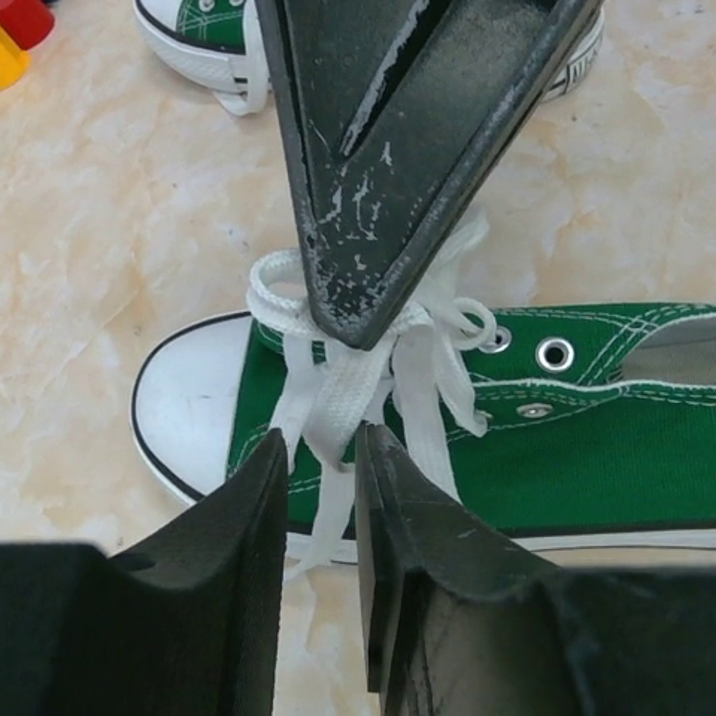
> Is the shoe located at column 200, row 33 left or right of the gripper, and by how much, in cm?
About 6.8 cm to the left, I think.
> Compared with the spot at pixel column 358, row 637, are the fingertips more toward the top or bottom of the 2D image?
The fingertips are closer to the top edge than the spot at pixel column 358, row 637.
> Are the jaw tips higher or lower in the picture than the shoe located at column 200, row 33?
The jaw tips are lower in the picture.
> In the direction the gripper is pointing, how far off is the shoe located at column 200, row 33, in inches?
Around 10.5 in forward.
